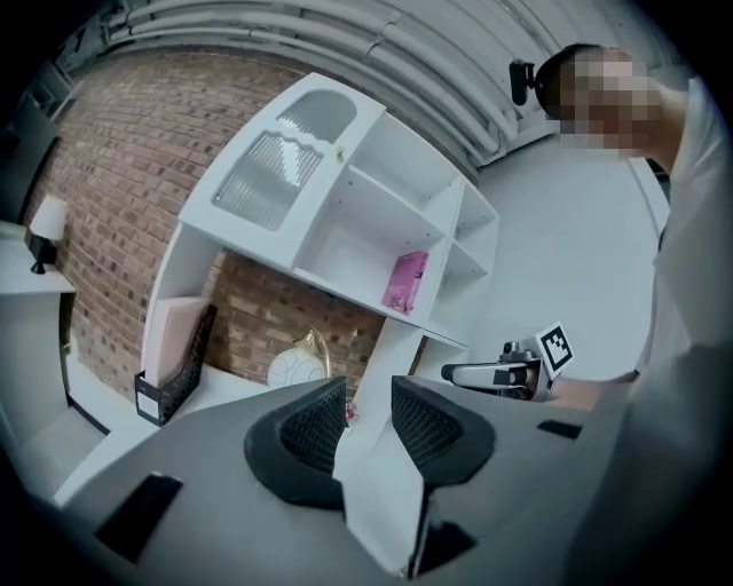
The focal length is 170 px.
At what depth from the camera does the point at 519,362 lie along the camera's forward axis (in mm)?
181

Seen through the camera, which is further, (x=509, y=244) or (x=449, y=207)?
(x=509, y=244)

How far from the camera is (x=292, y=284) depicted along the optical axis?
2.159 feet

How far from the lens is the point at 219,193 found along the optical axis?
0.292 metres

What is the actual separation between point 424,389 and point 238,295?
71.6cm

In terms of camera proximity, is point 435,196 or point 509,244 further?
point 509,244

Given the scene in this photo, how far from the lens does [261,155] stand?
32.3 cm

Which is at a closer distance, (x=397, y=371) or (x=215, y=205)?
(x=215, y=205)

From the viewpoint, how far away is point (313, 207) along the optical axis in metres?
0.367

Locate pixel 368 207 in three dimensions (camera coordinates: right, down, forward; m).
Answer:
(0.004, -0.299, 0.575)

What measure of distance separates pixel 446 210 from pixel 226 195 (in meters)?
0.722

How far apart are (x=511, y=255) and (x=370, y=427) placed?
1071 mm

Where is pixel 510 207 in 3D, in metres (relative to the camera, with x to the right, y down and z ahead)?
(0.923, -0.546, 0.862)

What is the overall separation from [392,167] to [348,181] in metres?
0.379

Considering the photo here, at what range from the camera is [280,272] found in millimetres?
637

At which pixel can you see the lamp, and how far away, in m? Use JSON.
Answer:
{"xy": [300, 359], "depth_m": 0.344}

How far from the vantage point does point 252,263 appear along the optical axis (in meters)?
0.594

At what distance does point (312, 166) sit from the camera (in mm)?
368
